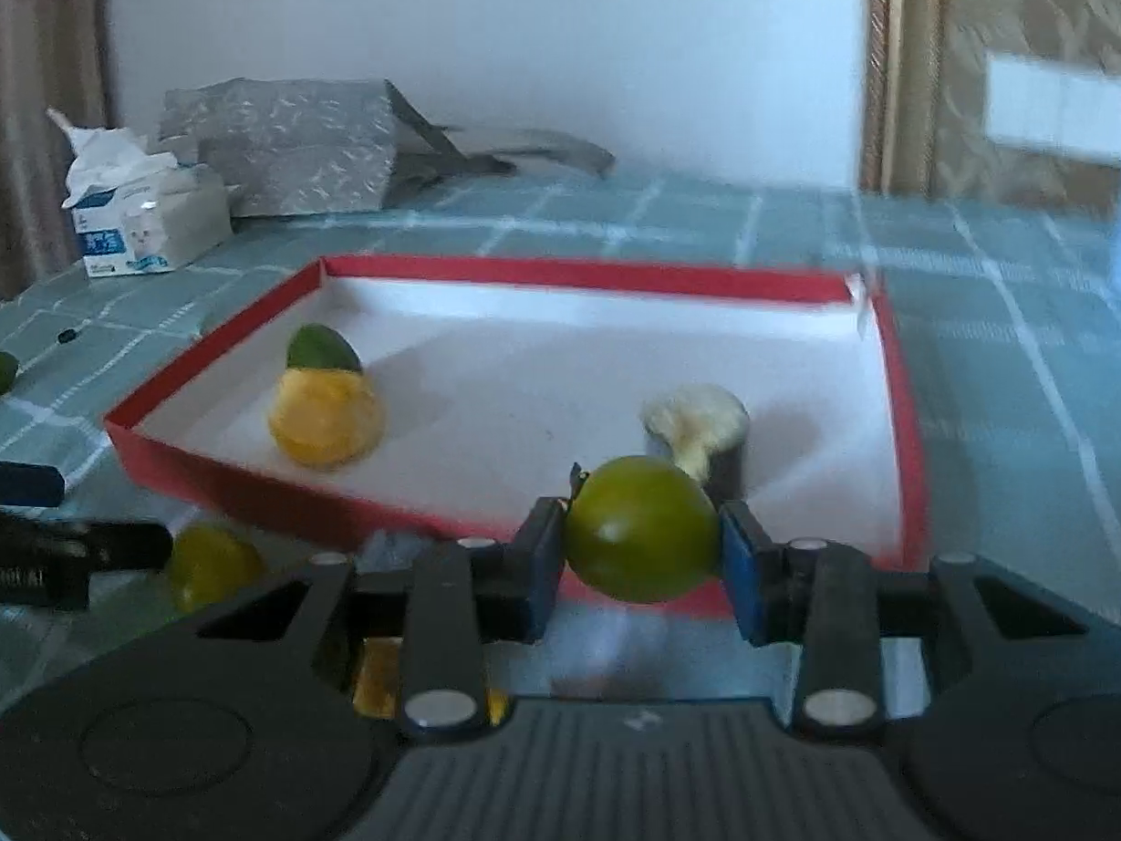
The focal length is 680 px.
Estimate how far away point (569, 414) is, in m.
0.29
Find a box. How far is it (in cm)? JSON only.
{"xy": [150, 223], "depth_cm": 45.3}
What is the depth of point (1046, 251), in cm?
47.1
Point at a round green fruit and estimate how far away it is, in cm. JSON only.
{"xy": [642, 533], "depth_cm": 12.6}
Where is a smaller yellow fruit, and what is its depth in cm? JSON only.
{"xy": [328, 421], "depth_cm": 24.8}
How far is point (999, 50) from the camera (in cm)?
57.9
